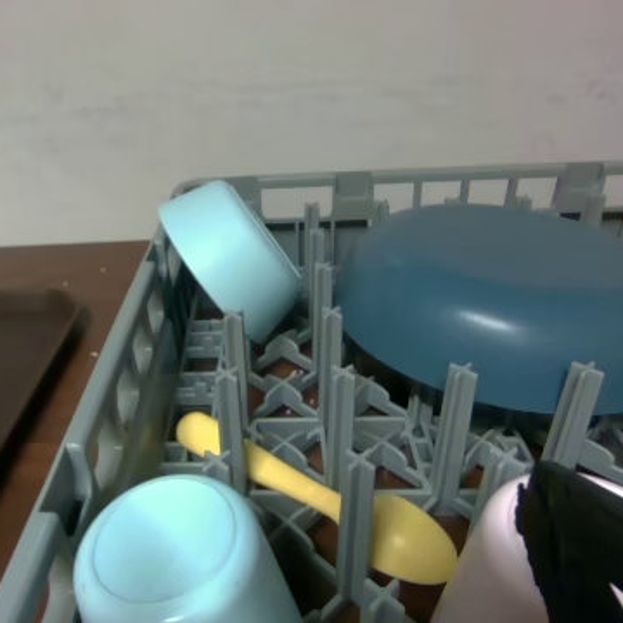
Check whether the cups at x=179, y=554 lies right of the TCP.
no
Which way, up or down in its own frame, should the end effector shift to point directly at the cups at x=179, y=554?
down
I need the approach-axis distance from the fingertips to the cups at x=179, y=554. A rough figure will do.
0.04 metres
